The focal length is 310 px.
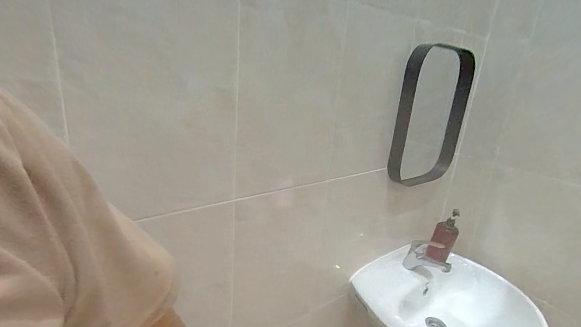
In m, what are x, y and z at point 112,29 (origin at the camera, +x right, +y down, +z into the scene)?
(-0.253, -0.191, 0.435)

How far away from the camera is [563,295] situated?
1013 millimetres

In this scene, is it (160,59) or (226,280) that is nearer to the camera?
(160,59)

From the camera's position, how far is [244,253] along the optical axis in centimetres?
67.9

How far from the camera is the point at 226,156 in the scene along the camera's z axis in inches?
22.48

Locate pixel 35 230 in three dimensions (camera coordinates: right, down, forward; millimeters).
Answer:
(-121, 32, 145)

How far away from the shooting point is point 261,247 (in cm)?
70.9

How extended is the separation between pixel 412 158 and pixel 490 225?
39.6 cm

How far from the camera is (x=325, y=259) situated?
0.87 metres

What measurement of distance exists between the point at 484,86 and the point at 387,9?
0.54 meters

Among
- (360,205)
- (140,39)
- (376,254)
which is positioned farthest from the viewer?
(376,254)

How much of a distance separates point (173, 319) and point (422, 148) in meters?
1.25

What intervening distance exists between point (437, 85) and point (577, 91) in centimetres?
40.3

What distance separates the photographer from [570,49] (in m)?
0.96

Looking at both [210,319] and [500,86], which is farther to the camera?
[500,86]

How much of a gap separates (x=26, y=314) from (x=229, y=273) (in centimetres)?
55.4

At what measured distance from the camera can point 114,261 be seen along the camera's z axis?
22.6 cm

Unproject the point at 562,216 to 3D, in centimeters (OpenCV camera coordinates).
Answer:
(89.8, 17.4, 101.0)

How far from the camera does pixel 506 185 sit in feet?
3.60

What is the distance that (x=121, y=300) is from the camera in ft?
0.78

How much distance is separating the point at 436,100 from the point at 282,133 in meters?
0.79

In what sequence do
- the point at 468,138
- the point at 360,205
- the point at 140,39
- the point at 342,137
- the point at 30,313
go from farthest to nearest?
1. the point at 468,138
2. the point at 360,205
3. the point at 342,137
4. the point at 140,39
5. the point at 30,313

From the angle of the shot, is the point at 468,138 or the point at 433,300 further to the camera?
the point at 468,138
